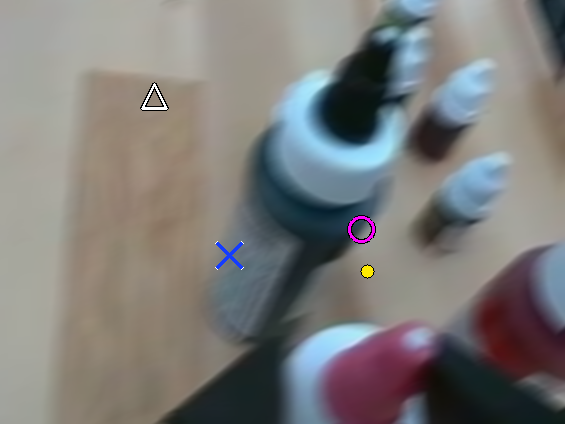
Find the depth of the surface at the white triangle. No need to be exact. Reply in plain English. The depth at the surface at the white triangle is 10 in.
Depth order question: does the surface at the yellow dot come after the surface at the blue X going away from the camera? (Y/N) Y
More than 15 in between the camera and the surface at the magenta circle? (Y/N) N
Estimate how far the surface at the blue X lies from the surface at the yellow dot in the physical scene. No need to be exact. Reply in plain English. In the real scene, the surface at the yellow dot and the surface at the blue X are separated by 3 in, point to point.
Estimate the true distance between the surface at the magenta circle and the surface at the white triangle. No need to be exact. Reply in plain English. The vector from the surface at the magenta circle to the surface at the white triangle has a length of 5 in.
